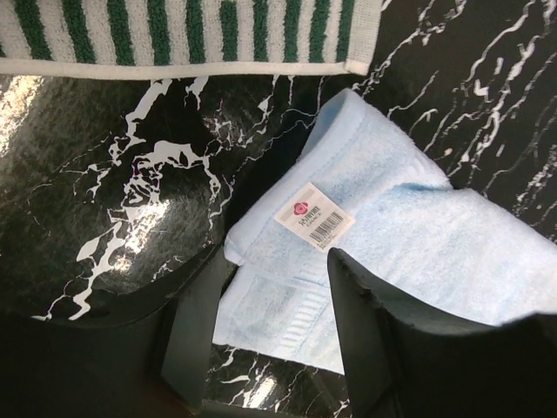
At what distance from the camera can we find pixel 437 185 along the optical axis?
0.233 metres

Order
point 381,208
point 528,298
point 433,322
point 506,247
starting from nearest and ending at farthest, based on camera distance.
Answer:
point 433,322 → point 381,208 → point 506,247 → point 528,298

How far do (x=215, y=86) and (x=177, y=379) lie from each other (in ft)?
0.452

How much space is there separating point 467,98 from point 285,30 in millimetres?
151

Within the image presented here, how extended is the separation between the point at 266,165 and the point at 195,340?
120 mm

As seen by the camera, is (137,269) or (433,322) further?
(137,269)

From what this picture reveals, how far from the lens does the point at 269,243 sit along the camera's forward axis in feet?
0.682

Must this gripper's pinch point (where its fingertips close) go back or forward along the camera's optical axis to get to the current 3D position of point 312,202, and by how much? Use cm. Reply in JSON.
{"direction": "forward", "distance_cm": 5.2}

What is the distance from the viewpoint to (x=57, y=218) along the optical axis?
167 millimetres

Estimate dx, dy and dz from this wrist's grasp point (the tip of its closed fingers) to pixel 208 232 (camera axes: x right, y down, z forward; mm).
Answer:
(-40, -8, 53)

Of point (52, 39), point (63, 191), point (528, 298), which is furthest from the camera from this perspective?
point (528, 298)

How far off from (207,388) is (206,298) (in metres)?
0.170

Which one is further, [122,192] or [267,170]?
[267,170]

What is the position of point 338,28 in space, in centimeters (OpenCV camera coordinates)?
(3.2, -9.8, 18.0)

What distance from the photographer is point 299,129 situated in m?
0.199

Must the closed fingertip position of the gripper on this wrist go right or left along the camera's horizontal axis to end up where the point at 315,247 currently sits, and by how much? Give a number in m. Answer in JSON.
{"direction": "right", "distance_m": 0.025}

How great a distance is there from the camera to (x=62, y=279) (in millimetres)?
179

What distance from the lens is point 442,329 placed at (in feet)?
0.200

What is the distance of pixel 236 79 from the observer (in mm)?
175

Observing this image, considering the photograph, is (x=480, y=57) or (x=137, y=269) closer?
(x=137, y=269)

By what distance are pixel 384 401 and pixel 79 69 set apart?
0.166 meters

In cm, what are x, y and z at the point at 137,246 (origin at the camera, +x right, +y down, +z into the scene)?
(-7.9, 1.9, 18.8)

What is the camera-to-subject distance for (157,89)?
0.162 m

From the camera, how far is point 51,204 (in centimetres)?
16.3

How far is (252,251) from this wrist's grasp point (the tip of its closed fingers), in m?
0.060

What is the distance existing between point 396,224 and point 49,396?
0.228m

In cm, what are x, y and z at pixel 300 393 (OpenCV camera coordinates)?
(1.8, 15.9, 29.5)
